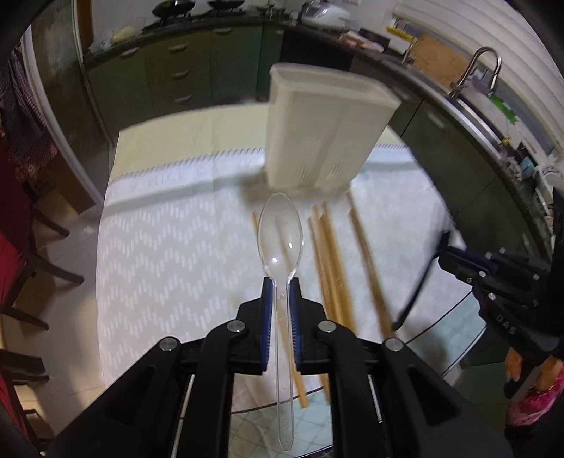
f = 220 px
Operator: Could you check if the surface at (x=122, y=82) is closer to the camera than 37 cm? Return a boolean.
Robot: False
